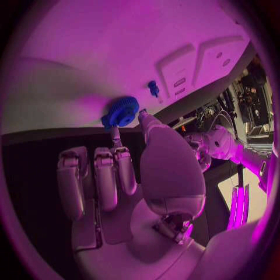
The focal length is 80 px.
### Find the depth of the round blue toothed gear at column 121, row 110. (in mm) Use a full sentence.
Along the camera's viewing axis, the round blue toothed gear at column 121, row 110 is 126 mm out.

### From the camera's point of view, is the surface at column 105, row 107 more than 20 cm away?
No.

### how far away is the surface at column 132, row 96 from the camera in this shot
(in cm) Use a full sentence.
The z-distance from the camera to the surface at column 132, row 96 is 12.7 cm.

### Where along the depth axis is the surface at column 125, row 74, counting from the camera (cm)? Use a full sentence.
The estimated depth of the surface at column 125, row 74 from the camera is 8.1 cm.

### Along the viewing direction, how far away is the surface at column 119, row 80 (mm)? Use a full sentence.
The distance between the lens and the surface at column 119, row 80 is 85 mm.

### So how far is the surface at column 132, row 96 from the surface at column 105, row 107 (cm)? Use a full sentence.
The surface at column 105, row 107 lies at a distance from the surface at column 132, row 96 of about 5.0 cm.

